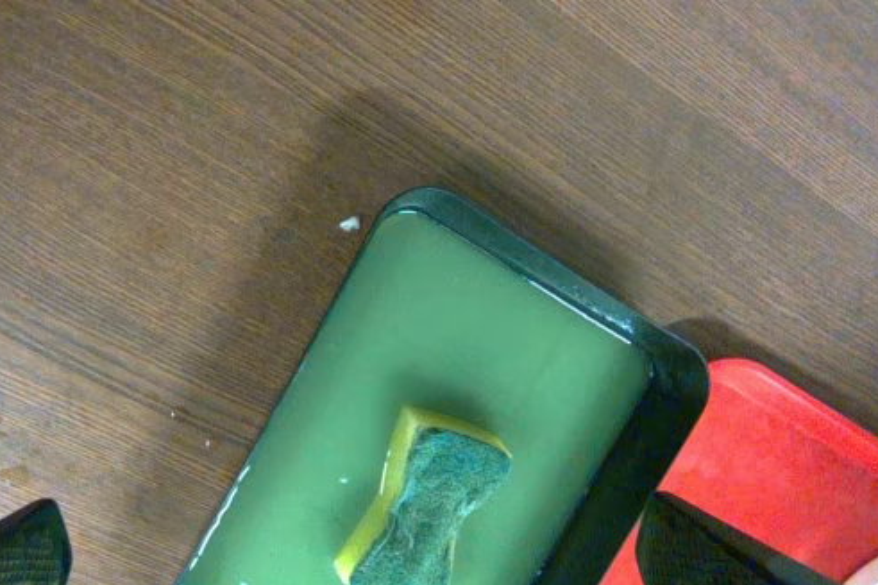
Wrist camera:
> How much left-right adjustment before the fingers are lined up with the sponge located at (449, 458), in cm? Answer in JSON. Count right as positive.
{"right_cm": 4.4}
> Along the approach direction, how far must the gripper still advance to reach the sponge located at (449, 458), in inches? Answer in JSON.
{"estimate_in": 5.9}
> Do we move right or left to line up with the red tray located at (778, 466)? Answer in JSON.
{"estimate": "right"}
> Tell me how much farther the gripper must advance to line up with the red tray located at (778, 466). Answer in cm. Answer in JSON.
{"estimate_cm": 19.9}
